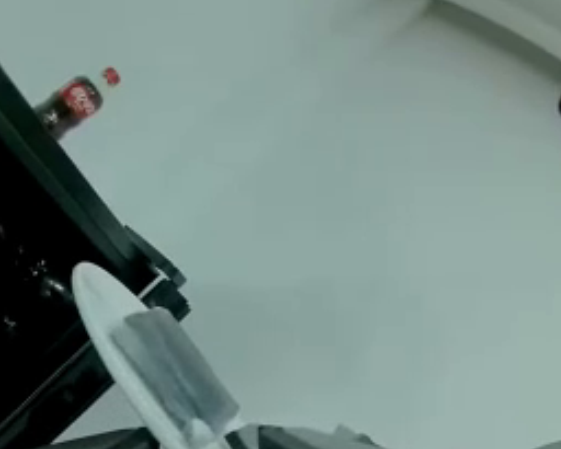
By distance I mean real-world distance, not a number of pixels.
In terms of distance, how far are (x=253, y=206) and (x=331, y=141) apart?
0.314 m

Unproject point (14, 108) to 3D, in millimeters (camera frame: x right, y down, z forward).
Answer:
(-183, -91, 185)

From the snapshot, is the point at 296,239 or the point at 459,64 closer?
the point at 296,239

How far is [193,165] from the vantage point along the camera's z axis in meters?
0.881

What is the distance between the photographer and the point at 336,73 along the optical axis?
1128 mm

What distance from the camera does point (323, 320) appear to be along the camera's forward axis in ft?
2.333

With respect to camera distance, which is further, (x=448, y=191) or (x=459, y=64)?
(x=459, y=64)

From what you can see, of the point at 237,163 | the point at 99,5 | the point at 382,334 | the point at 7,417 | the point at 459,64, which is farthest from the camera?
the point at 459,64

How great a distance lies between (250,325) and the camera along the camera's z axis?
2.262 feet

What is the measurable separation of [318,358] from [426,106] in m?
0.894

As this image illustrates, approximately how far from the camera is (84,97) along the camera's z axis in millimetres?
416

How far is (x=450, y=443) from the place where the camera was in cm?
59.8

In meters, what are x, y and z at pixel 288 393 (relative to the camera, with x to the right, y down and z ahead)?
(0.026, 0.340, 0.624)

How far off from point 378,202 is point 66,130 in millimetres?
731

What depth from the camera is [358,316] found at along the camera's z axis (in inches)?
28.46

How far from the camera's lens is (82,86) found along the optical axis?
412 mm

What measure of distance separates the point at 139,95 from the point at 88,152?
0.176m

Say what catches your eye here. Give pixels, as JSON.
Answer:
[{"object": "plate", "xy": [110, 314]}]
